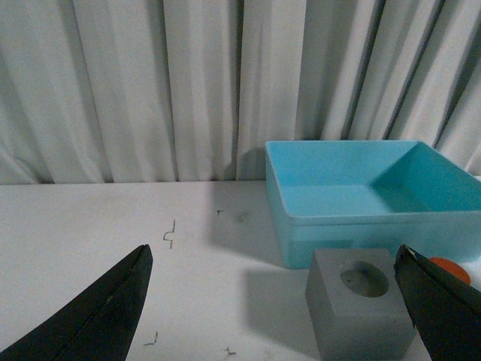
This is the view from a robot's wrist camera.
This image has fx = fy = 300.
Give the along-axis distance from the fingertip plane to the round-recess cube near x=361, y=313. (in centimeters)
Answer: 10.2 centimeters
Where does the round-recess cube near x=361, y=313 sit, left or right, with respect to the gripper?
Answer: Right
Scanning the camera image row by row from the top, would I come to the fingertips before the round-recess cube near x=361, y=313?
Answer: Yes
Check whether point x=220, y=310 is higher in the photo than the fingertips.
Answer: No
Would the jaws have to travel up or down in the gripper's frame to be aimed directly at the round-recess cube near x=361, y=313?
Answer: Down
